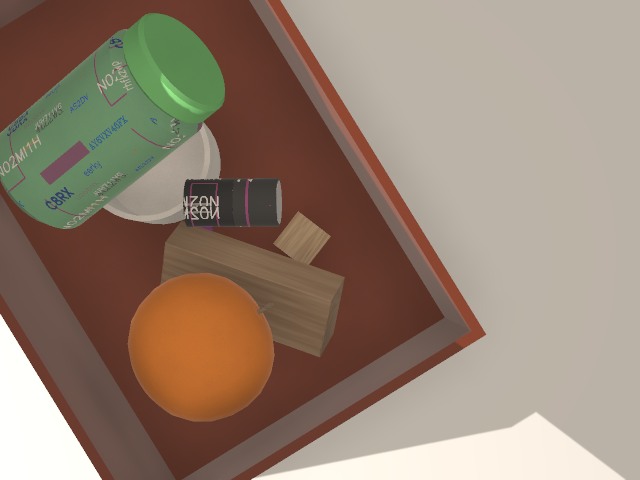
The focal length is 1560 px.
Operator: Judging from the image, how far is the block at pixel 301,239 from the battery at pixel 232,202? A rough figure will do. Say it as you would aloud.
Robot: Ten centimetres.
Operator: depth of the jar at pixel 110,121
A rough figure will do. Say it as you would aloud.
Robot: Seventy-six centimetres.
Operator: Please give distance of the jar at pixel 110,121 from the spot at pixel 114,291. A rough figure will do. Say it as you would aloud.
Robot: Twenty centimetres.
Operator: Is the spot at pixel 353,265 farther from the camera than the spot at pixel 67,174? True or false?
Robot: True.
